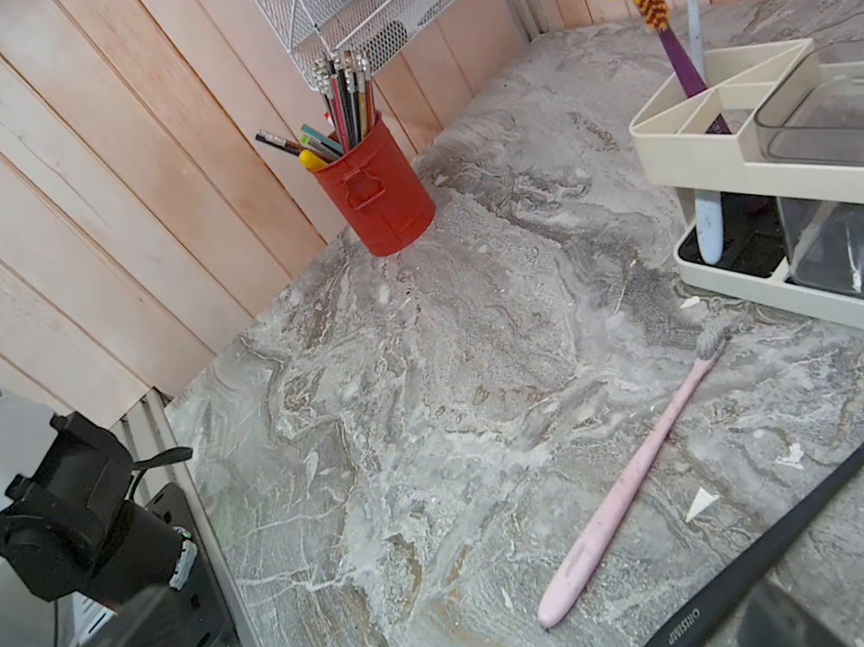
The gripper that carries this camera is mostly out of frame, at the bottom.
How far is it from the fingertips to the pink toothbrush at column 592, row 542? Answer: 22.9 cm
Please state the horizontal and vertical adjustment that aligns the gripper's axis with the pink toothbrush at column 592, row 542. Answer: 6.5 cm to the right; 15.6 cm down
